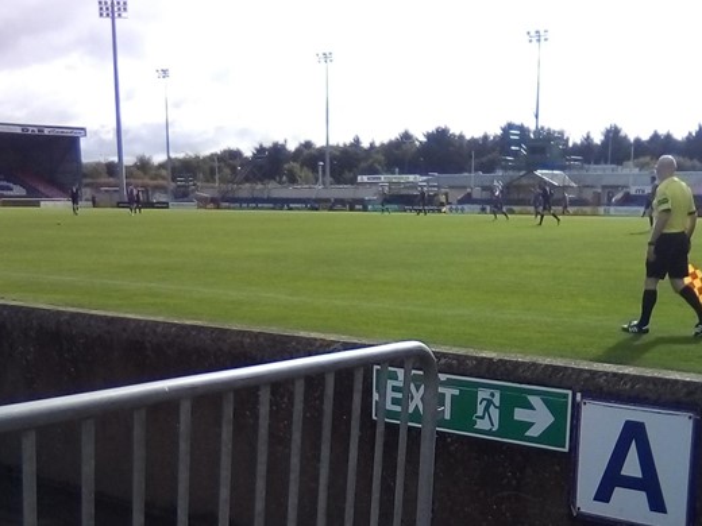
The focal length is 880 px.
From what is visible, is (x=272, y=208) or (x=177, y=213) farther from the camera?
(x=272, y=208)

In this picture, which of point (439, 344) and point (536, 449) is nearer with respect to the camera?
point (536, 449)

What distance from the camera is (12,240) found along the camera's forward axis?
80.9 feet

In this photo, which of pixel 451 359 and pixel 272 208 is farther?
pixel 272 208

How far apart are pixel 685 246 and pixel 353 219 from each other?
35.8 metres

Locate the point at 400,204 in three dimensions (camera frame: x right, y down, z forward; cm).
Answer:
(392, -466, 6976)

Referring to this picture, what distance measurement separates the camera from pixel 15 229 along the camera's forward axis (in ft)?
101

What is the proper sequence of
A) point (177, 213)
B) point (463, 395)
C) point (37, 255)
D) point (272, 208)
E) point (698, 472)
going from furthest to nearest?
point (272, 208) → point (177, 213) → point (37, 255) → point (463, 395) → point (698, 472)

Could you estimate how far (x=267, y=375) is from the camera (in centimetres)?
319

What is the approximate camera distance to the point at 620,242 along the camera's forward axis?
24.6m

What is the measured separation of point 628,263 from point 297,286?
7.58m

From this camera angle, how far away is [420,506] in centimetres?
434

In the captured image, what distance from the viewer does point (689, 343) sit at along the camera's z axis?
827cm

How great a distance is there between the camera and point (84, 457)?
9.08ft

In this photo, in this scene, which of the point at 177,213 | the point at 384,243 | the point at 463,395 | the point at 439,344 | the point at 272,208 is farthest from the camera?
the point at 272,208

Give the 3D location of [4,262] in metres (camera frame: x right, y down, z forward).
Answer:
(-6.65, -0.01, 17.34)

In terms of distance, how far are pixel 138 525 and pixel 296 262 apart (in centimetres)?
1450

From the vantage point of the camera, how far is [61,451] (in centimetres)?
826

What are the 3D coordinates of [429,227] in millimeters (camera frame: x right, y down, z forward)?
(3078, -1394, 34162)

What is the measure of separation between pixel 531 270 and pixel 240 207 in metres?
64.9

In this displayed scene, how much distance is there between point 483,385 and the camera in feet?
19.7

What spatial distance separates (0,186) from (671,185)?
265 ft

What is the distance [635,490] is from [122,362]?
15.7ft
